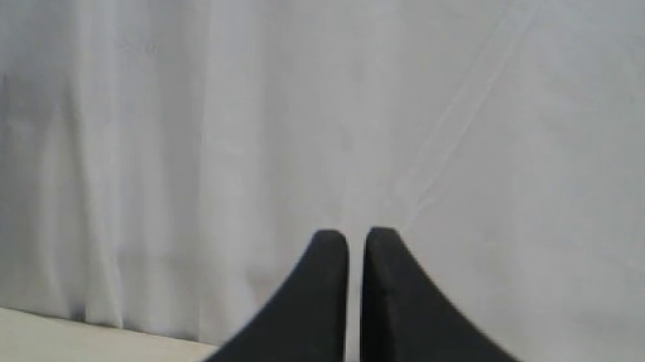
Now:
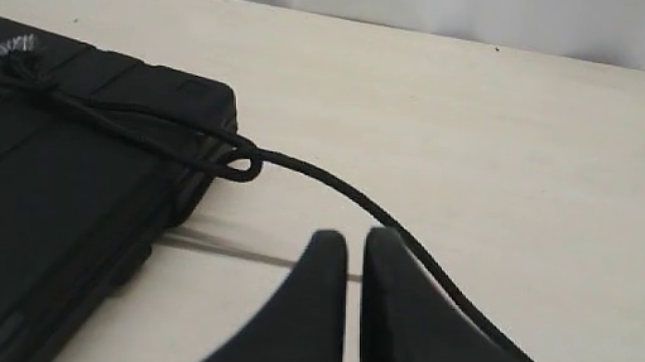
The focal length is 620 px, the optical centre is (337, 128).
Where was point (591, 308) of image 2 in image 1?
out of view
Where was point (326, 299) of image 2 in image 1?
on the gripper
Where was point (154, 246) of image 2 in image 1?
out of view
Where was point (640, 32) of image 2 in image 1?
out of view
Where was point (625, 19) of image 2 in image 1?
out of view
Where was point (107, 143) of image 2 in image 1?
out of view
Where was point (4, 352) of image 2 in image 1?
out of view
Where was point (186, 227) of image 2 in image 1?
out of view
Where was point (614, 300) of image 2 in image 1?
out of view
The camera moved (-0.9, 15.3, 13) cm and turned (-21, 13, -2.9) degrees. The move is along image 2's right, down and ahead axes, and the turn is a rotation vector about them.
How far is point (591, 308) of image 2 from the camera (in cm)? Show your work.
Same point in image 1: out of view, so can't triangulate
Depth by eye ≈ 37.5 cm
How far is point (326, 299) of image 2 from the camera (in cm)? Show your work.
Same point in image 1: it moves with the camera, so can't triangulate
Depth by eye ≈ 8.8 cm
